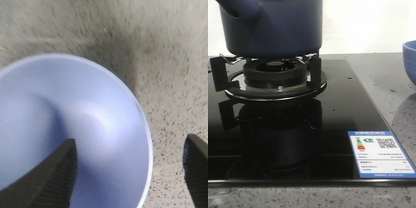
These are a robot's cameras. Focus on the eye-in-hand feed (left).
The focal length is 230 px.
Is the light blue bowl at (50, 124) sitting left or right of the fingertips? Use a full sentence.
In this image, the light blue bowl at (50, 124) sits on the gripper's left.
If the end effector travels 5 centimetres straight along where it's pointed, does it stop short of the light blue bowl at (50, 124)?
yes
